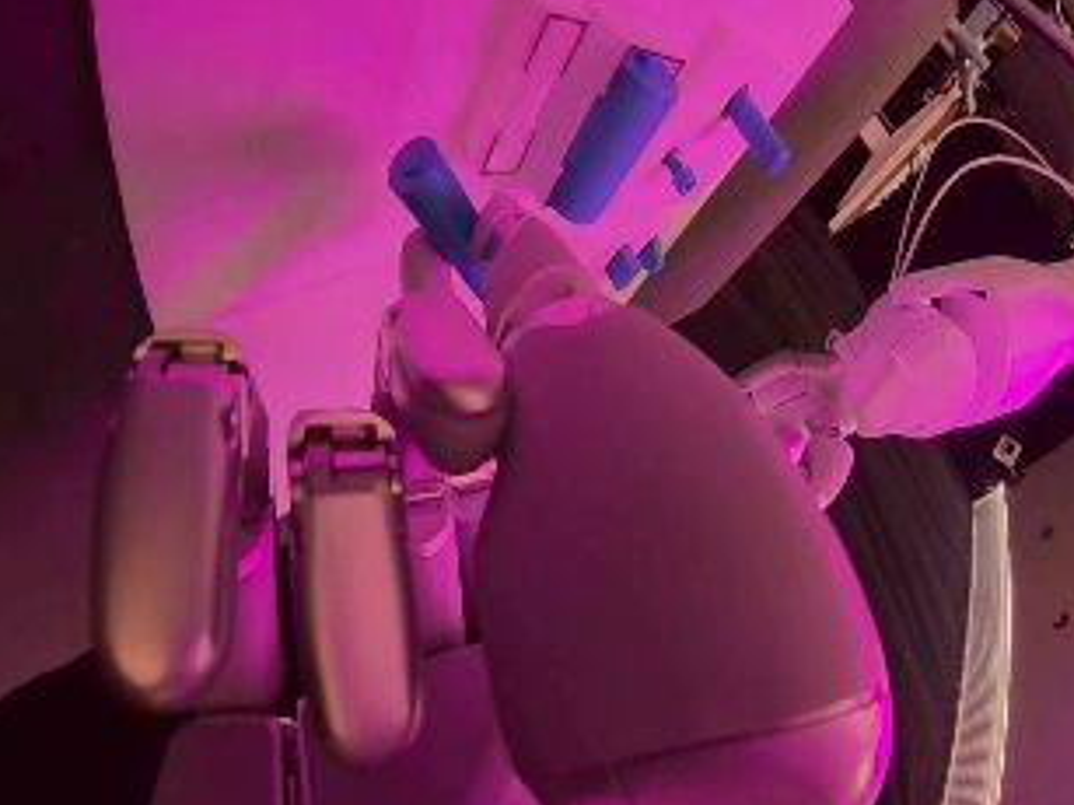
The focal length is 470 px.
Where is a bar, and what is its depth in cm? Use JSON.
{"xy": [613, 138], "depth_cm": 16.4}
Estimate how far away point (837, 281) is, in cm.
194.1
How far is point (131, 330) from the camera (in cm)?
12.0
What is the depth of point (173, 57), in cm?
7.6
